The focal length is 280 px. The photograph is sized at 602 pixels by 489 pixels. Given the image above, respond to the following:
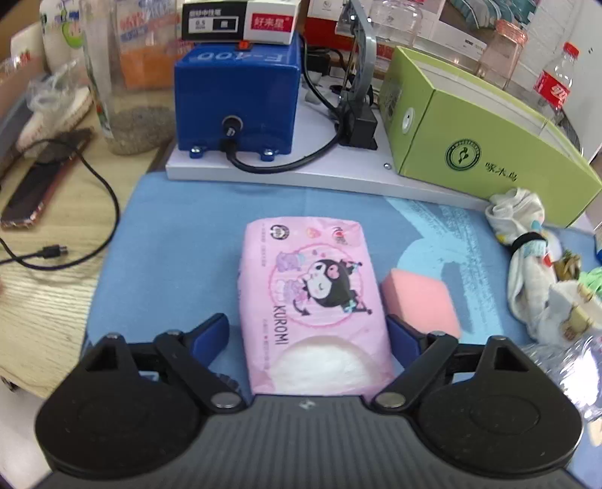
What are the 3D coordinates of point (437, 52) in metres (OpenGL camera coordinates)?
(0.190, 0.294, -0.308)

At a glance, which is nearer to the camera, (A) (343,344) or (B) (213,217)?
(A) (343,344)

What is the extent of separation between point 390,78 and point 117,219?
0.316 metres

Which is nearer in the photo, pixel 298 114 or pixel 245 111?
pixel 245 111

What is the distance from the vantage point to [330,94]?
0.311 m

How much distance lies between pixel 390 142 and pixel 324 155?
7.8 centimetres

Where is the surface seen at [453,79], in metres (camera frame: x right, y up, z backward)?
(0.183, 0.218, -0.274)

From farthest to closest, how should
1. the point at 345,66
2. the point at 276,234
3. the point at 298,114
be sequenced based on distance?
the point at 345,66
the point at 298,114
the point at 276,234

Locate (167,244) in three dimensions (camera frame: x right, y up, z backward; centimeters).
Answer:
(-9.9, 0.4, -17.6)

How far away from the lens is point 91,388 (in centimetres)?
5.0

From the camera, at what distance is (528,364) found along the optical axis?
0.208 feet

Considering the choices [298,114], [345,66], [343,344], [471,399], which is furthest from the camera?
[345,66]

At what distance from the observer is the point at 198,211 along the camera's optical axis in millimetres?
196

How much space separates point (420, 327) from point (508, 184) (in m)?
0.205

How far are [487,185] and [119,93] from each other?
35.8 cm

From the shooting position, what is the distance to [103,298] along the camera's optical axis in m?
0.144

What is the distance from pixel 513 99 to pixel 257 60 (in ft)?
1.156

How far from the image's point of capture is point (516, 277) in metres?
0.197

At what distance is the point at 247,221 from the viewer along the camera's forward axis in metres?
0.198

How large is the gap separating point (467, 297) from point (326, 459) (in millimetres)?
192

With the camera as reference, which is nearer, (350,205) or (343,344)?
(343,344)

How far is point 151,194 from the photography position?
0.198m

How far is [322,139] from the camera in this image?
0.816 feet
